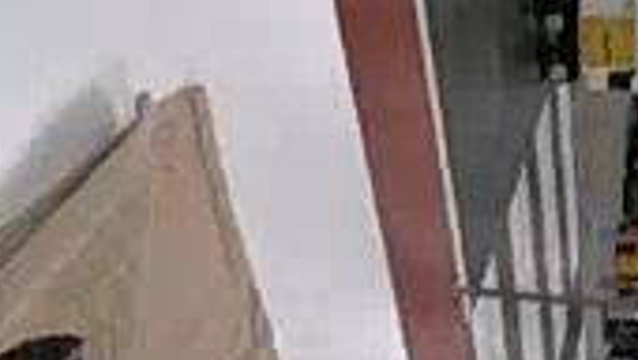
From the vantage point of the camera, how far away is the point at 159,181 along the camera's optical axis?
0.39 metres

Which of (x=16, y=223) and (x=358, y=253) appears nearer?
(x=16, y=223)

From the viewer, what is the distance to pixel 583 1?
546.9cm

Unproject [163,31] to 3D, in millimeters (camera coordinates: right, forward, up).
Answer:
(-79, 425, 77)

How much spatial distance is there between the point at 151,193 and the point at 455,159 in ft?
11.46

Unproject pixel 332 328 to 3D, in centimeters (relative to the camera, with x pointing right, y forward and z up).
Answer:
(1.2, 62.1, -11.1)

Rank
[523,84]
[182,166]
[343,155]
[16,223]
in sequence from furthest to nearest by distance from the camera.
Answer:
[523,84], [343,155], [182,166], [16,223]

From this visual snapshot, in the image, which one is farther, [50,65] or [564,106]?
[564,106]

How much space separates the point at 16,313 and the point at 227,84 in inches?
7.87

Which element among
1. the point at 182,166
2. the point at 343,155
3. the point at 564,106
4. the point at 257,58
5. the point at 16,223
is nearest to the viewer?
the point at 16,223

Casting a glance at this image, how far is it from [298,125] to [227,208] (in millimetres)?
121

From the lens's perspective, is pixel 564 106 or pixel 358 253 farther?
pixel 564 106

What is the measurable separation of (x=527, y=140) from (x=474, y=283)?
4.939 ft

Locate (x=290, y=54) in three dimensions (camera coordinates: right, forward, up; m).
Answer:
(-0.017, 0.542, 0.084)

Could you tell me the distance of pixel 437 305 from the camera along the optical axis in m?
3.56

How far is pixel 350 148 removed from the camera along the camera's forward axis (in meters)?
0.63

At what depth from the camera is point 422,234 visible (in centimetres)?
335.0

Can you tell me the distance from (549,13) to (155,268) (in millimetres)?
5596

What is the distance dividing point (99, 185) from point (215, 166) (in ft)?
0.29

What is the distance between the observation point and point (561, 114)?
656.3 cm

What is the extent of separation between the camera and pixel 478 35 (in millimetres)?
4133

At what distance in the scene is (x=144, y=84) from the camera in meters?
0.41

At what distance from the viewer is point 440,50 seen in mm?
3550
